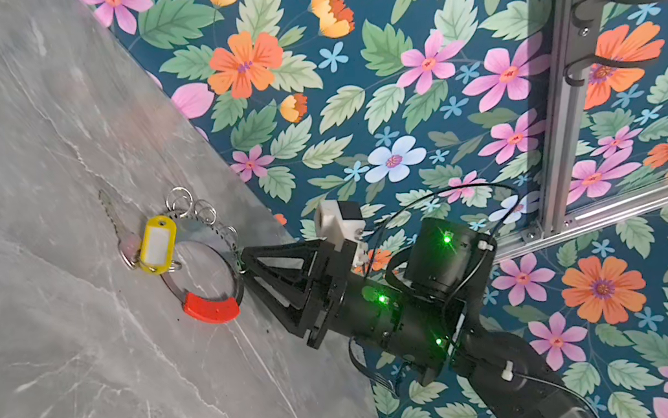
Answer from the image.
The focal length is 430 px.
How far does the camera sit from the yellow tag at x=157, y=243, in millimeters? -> 295 millimeters
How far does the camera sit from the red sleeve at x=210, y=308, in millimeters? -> 346 millimeters
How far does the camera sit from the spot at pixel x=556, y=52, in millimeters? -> 557 millimeters
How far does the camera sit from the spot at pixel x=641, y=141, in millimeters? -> 766 millimeters
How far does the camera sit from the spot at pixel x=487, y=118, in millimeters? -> 645 millimeters
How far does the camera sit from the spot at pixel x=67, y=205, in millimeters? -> 242 millimeters
